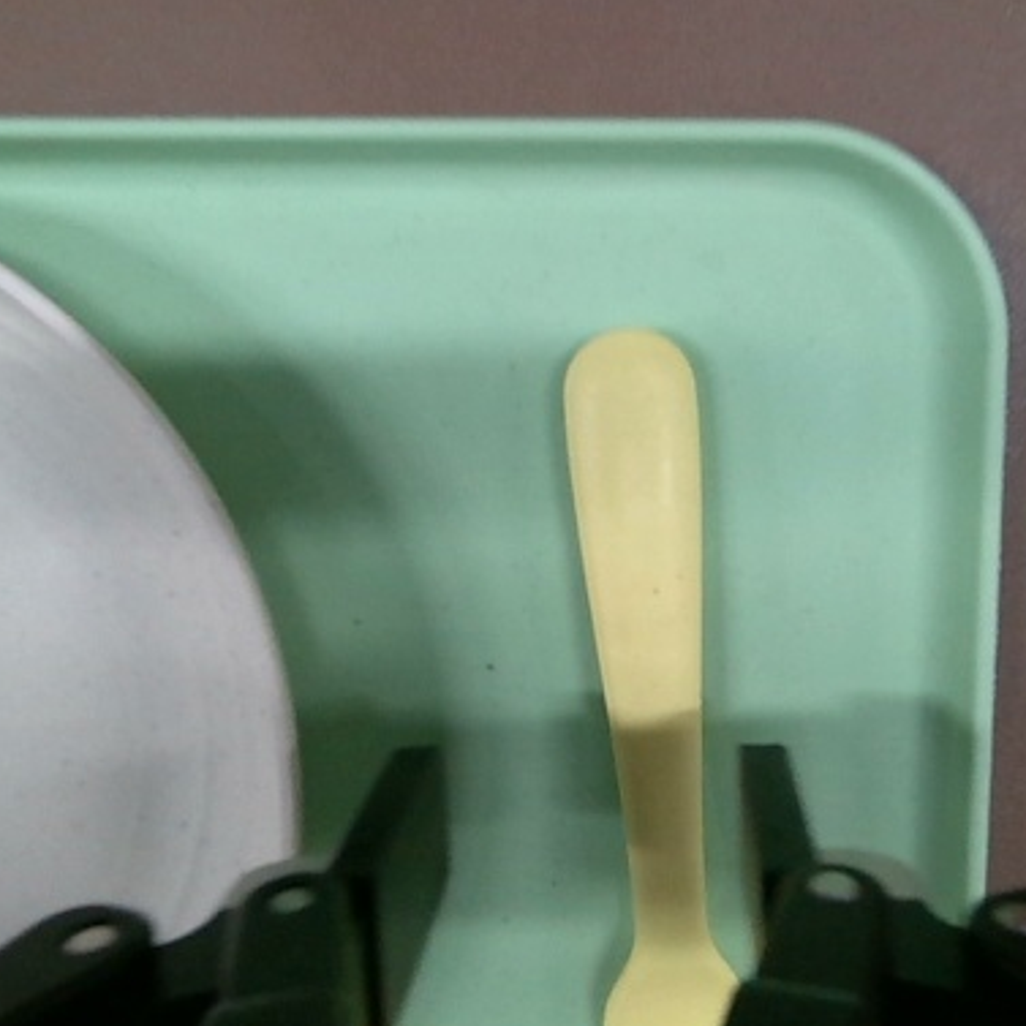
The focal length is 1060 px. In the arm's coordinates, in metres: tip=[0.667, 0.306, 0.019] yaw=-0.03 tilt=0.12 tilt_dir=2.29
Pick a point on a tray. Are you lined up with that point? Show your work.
Tray: pixel (355, 306)
Going straight down, the gripper lands at: (604, 761)
Error right in the picture ≈ -0.041 m
Error up in the picture ≈ 0.079 m
Picture right, in the arm's axes = (cos(yaw), sin(yaw)) = (cos(-0.03), sin(-0.03)) = (1.000, -0.030)
Picture up, in the arm's axes = (-sin(yaw), cos(yaw)) = (0.030, 1.000)
Move = error right × picture right + error up × picture up = -0.041 × (1.000, -0.030) + 0.079 × (0.030, 1.000) = (-0.039, 0.080) m
Target = tip + move = (0.667, 0.306) + (-0.039, 0.080) = (0.628, 0.386) m
Length of the move = √((-0.039)² + 0.080²) = 0.089 m
Lined up (within 0.02 m)? 0.089 ≥ 0.02, so no
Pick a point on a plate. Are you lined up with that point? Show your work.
Plate: pixel (39, 700)
Going straight down, the gripper lands at: (604, 761)
Error right in the picture ≈ -0.100 m
Error up in the picture ≈ 0.010 m
Picture right, in the arm's axes = (cos(yaw), sin(yaw)) = (cos(-0.03), sin(-0.03)) = (1.000, -0.030)
Picture up, in the arm's axes = (-sin(yaw), cos(yaw)) = (0.030, 1.000)
Move = error right × picture right + error up × picture up = -0.100 × (1.000, -0.030) + 0.010 × (0.030, 1.000) = (-0.100, 0.013) m
Target = tip + move = (0.667, 0.306) + (-0.100, 0.013) = (0.567, 0.319) m
Length of the move = √((-0.100)² + 0.013²) = 0.101 m
Lined up (within 0.02 m)? 0.101 ≥ 0.02, so no
